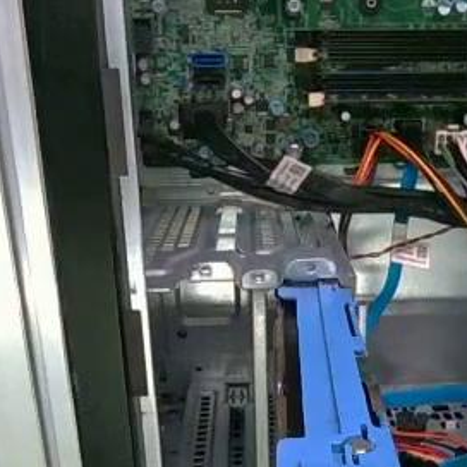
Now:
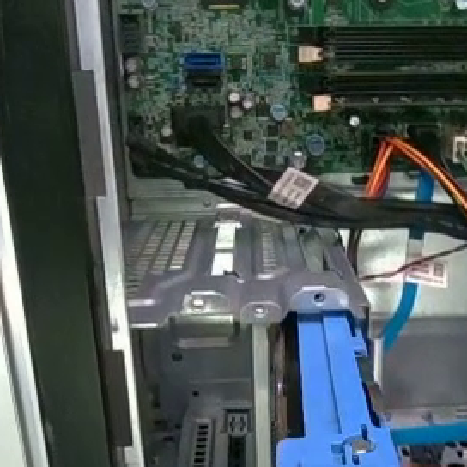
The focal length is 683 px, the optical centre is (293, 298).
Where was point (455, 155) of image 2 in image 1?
[437, 147]
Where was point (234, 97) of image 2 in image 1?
[236, 93]
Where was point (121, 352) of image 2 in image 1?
[138, 312]
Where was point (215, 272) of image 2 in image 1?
[219, 249]
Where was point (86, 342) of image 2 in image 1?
[109, 303]
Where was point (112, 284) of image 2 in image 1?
[132, 252]
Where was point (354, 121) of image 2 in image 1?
[345, 116]
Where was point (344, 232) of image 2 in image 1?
[335, 216]
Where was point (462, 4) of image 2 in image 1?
[444, 10]
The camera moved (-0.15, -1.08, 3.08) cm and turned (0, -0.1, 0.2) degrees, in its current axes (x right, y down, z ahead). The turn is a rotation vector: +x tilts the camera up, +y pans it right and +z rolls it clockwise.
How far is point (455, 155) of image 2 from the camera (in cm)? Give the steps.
In image 1: (437, 147)
Lens distortion: small
Without the rotation = (437, 147) rotated by (0, 0.1, -0.2) degrees = (438, 146)
Parallax in x = 438 - 455 = -17 px
Pixels from centre = 438 - 293 = 145 px
Depth = (focal length * move right - pixels from centre * move ahead) / parallax = (683 * (-0.15) - 145 * 3.08) / (-17) = (-102.45 - 446.6) / (-17) = -549.05 / (-17) = 32.3 cm
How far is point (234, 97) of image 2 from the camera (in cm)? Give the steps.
In image 1: (236, 93)
Lens distortion: small
Without the rotation = (236, 93) rotated by (0, 0.1, -0.2) degrees = (236, 93)
Parallax in y = 93 - 97 = -4 px, too small to triangulate
Depth ~ 30.9 cm
